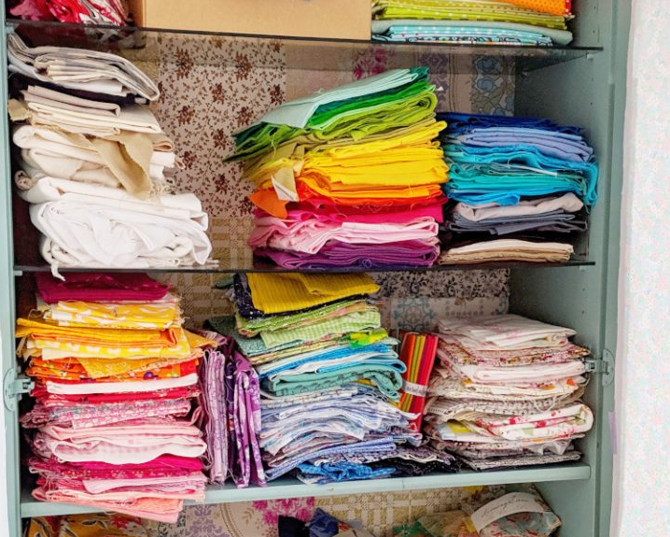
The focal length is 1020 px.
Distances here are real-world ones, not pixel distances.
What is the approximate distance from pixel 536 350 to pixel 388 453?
1.12 ft

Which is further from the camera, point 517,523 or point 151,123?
point 517,523

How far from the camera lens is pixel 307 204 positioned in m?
1.83

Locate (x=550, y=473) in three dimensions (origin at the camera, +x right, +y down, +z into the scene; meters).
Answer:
(0.41, 0.39, 1.92)

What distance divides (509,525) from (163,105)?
1.09m

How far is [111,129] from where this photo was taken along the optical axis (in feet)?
5.44

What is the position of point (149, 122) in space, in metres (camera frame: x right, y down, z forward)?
(-0.30, -0.23, 1.68)

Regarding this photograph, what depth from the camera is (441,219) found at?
75.3 inches

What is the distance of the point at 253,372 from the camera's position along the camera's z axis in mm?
1801

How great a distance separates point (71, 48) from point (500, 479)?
1.09 meters

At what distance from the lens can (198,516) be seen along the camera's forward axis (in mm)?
2079

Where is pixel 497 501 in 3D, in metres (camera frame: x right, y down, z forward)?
(0.34, 0.48, 2.09)

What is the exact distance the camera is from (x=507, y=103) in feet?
7.45

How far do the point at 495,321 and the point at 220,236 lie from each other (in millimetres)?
579

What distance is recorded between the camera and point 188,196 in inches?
67.7

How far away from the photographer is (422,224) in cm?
186

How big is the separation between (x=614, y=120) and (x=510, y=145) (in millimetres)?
196

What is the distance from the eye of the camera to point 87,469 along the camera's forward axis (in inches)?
65.3

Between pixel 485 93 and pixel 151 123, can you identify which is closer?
pixel 151 123

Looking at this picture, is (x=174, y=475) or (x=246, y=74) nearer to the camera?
(x=174, y=475)

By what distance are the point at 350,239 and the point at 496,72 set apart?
65 centimetres
